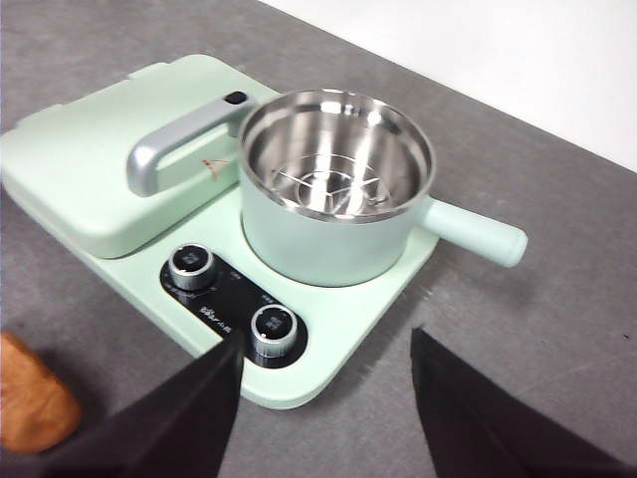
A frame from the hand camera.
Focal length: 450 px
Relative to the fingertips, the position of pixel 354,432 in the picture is lower.
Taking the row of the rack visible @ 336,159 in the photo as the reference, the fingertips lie below it.
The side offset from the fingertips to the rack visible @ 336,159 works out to 0.4 inches to the right.
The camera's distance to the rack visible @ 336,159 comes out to 16.0 inches.
